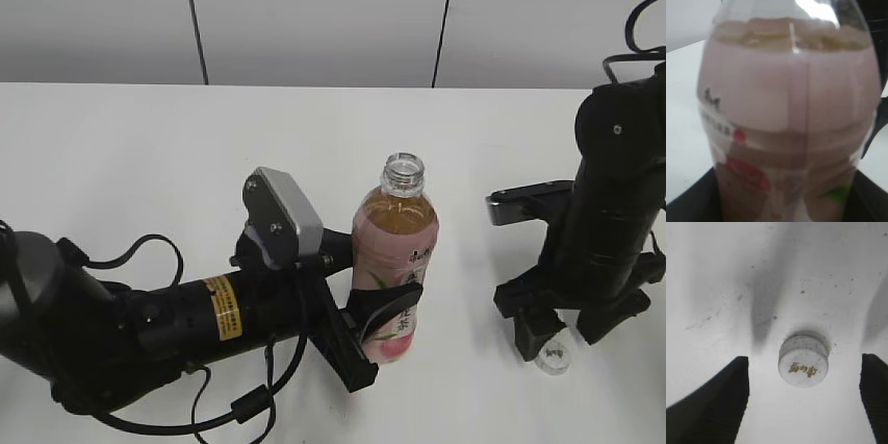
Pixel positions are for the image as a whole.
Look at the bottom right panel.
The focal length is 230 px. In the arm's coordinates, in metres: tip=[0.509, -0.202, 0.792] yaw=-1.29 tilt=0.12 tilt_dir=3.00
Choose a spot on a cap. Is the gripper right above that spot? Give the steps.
Cap: at (803, 361)
Going straight down, the gripper lands at: (806, 370)
Error right in the picture ≈ -0.001 m
Error up in the picture ≈ 0.006 m
Picture right, in the arm's axes = (cos(yaw), sin(yaw)) = (cos(-1.29), sin(-1.29)) = (0.277, -0.961)
Picture up, in the arm's axes = (-sin(yaw), cos(yaw)) = (0.961, 0.277)
Move = error right × picture right + error up × picture up = -0.001 × (0.277, -0.961) + 0.006 × (0.961, 0.277) = (0.005, 0.003) m
Goal = tip + move = (0.509, -0.202) + (0.005, 0.003) = (0.514, -0.199) m
Distance to move = √(0.005² + 0.003²) = 0.006 m
Lined up (within 0.02 m)? 0.006 < 0.02, so yes
